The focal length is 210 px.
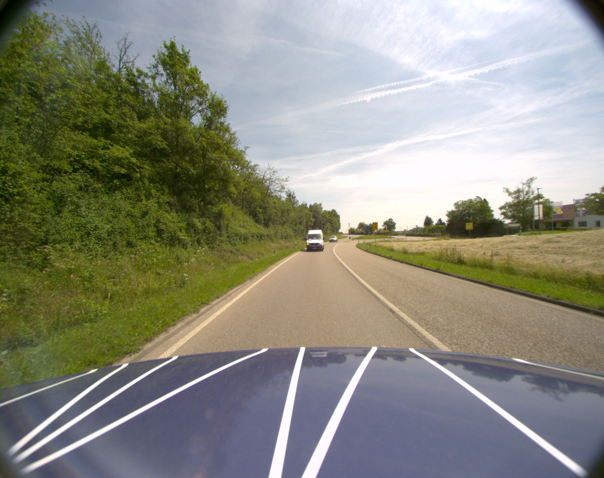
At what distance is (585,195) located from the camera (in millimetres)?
34166

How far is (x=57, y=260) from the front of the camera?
5363mm

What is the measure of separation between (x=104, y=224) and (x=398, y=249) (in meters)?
21.2

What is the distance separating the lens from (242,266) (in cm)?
1211

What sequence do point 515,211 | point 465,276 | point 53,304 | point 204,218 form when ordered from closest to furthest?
point 53,304 → point 465,276 → point 204,218 → point 515,211

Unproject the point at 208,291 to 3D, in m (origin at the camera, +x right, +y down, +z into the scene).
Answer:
(-2.80, 1.48, 6.30)

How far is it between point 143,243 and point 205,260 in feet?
10.3

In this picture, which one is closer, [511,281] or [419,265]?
[511,281]

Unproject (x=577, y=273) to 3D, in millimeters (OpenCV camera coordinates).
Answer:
(8594, 1012, 6636)

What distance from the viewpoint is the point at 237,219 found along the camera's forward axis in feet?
70.5

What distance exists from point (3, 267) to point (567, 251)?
19597 mm

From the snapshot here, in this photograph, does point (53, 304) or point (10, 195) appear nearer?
point (53, 304)

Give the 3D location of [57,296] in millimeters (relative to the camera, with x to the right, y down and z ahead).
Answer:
(-5415, 1223, 4677)

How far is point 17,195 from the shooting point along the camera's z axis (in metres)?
4.91

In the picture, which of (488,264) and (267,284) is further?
(488,264)

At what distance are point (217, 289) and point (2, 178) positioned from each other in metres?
5.32

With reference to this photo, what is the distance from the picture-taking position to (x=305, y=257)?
62.9ft

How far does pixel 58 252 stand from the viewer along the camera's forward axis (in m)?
5.56

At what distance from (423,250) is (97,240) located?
20.2 m

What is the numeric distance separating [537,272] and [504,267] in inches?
54.3

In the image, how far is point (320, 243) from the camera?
84.3 ft

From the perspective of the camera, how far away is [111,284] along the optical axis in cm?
589

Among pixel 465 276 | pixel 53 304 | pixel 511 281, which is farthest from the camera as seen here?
pixel 465 276
